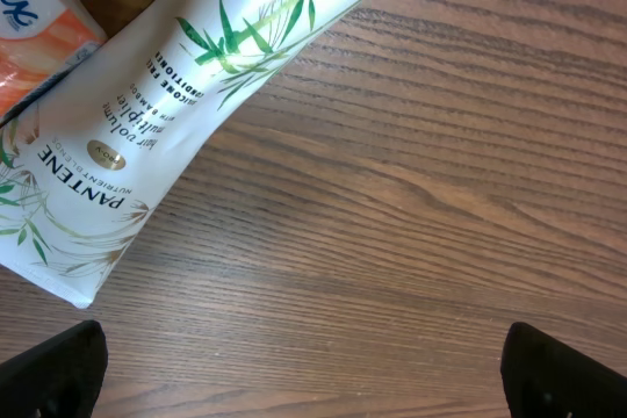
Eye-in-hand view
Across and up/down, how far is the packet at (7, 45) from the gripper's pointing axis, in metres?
Left: 0.089 m, up: 0.067 m
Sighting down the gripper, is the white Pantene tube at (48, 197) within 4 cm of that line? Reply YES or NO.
NO
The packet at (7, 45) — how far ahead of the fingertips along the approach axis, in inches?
2.1 in
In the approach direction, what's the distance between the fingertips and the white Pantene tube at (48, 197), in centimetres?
4.9 cm
